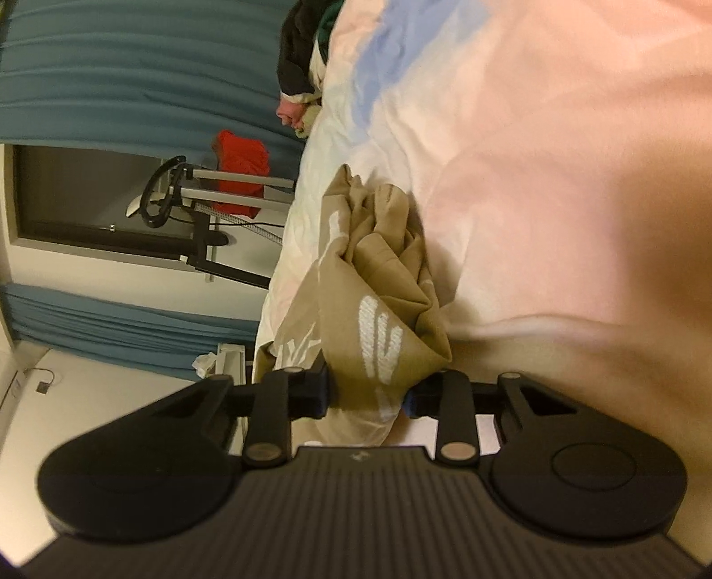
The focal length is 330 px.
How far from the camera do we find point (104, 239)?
5.110 feet

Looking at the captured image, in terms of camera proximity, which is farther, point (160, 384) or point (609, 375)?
point (160, 384)

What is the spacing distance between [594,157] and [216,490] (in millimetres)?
133

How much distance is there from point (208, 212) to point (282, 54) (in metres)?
0.591

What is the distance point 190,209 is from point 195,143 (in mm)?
460

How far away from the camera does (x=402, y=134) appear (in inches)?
8.53

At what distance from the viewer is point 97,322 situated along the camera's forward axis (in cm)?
157.4

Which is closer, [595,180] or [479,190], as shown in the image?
[595,180]

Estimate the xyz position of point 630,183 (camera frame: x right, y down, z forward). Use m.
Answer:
(0.082, -0.031, 0.070)

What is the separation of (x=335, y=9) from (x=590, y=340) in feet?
3.672

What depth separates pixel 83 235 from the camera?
149.8 cm

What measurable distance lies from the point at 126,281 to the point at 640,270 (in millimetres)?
2104

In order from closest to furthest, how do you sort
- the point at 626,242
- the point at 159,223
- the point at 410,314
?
the point at 626,242, the point at 410,314, the point at 159,223

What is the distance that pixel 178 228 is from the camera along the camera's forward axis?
1.685 meters

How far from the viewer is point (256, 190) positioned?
1.191m

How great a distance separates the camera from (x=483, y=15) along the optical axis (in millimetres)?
131

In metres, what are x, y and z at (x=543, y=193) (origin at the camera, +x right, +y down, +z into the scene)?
(0.069, -0.035, 0.105)

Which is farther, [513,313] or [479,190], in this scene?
[479,190]

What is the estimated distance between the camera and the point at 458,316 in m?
0.144

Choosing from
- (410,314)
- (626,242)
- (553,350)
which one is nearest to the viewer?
(626,242)

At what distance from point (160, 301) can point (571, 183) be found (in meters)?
2.058

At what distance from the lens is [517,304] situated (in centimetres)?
11.5

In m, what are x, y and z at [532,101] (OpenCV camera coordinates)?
(0.073, -0.077, 0.107)
